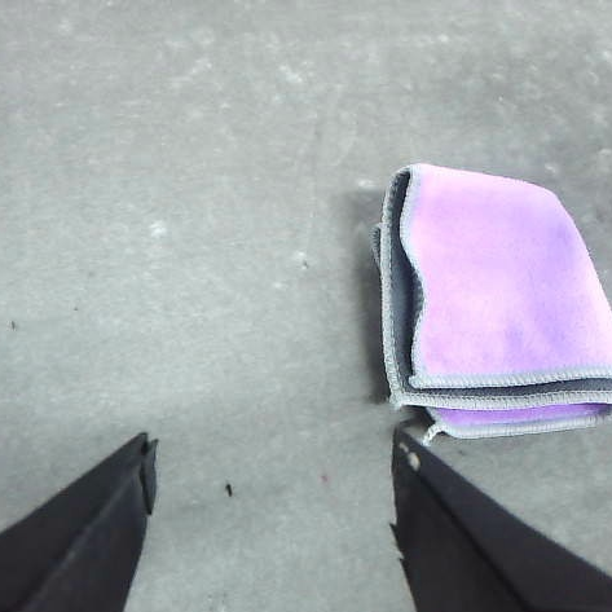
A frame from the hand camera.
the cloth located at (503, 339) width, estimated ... 11.0 centimetres
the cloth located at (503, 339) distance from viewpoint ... 28.1 centimetres
